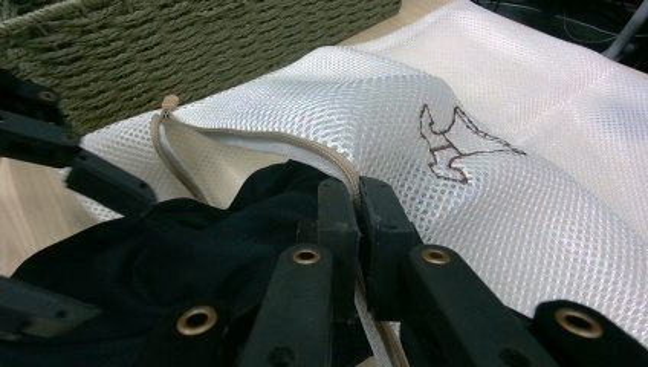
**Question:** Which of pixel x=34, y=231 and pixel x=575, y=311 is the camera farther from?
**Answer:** pixel x=34, y=231

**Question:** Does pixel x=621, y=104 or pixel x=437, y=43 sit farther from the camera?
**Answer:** pixel x=437, y=43

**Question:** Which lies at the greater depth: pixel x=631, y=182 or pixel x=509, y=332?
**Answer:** pixel x=631, y=182

